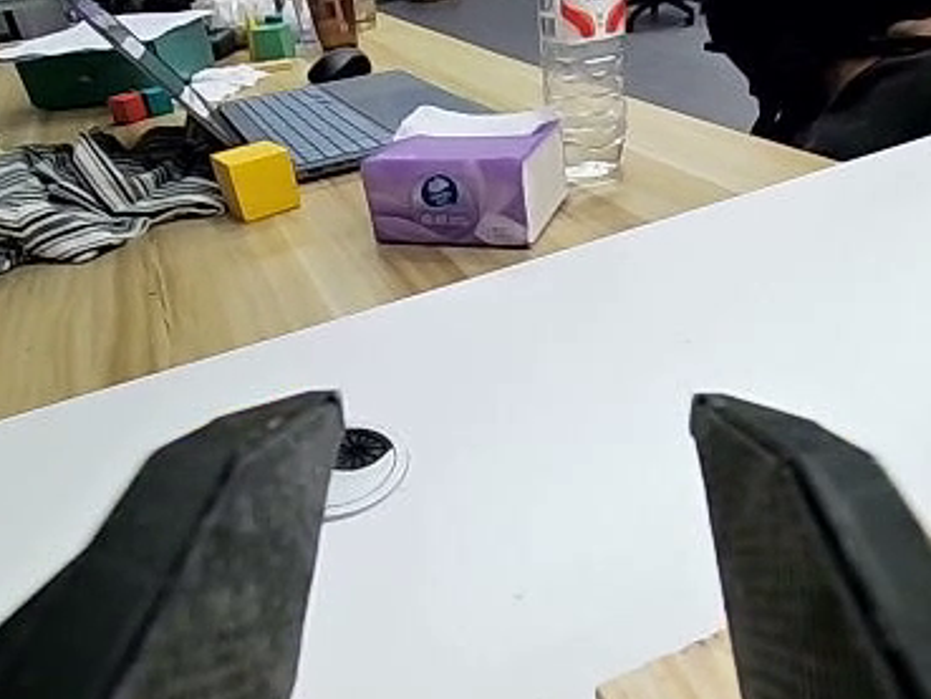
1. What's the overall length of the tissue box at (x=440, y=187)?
roughly 137 millimeters
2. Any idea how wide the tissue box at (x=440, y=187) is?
roughly 86 millimeters
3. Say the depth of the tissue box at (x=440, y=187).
roughly 496 millimeters
